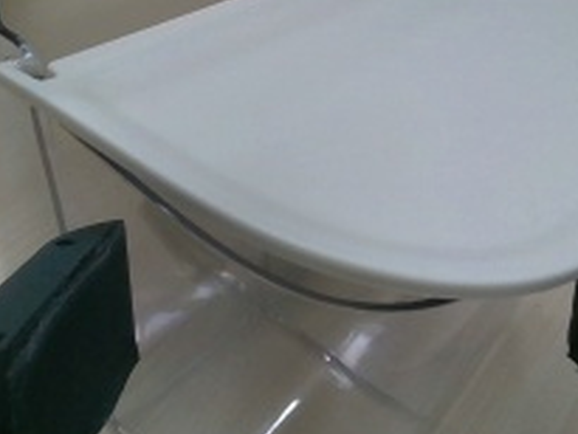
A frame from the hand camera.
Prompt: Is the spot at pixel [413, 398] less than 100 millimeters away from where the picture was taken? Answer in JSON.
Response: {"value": false}

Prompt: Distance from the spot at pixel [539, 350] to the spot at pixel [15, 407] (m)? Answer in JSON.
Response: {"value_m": 0.204}

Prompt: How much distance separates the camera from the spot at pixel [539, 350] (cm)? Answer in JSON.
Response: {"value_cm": 22.5}

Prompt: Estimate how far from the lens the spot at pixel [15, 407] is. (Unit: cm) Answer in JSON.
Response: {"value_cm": 6.5}

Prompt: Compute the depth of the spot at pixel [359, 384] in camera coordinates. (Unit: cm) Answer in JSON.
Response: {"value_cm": 20.7}

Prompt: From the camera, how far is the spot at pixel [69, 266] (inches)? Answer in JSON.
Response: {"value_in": 3.2}

